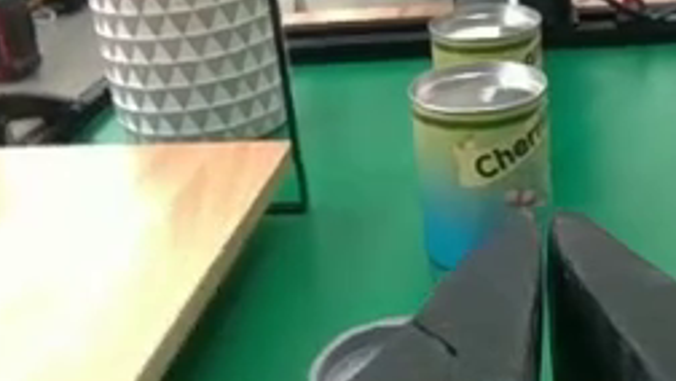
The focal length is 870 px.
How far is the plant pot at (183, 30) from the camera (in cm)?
60.2
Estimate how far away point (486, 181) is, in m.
0.416
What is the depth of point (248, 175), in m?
0.476
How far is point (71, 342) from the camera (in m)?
0.351
